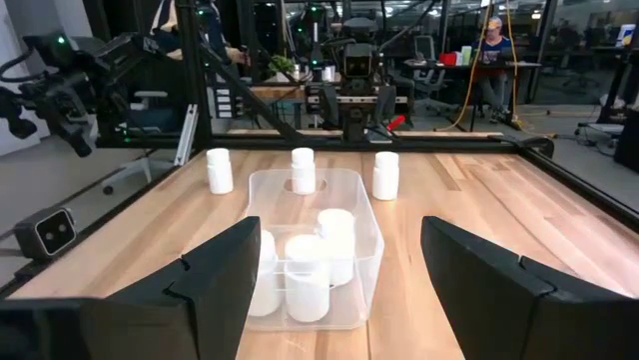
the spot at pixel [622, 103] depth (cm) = 311.3
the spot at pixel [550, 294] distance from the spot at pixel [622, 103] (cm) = 428.4
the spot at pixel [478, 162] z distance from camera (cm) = 66.1
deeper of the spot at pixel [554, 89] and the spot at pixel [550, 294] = spot at pixel [554, 89]
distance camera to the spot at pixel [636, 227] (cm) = 42.2
